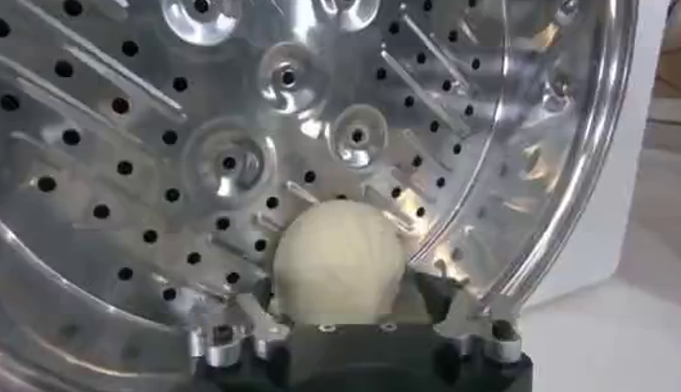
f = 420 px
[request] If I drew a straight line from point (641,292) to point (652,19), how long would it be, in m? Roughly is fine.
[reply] 0.38 m
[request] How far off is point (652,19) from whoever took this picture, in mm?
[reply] 545 mm
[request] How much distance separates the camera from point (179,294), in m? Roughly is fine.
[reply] 0.21 m
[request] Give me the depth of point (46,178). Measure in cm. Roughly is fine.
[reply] 17 cm
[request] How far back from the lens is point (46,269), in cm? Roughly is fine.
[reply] 18 cm
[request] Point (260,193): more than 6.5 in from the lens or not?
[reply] yes
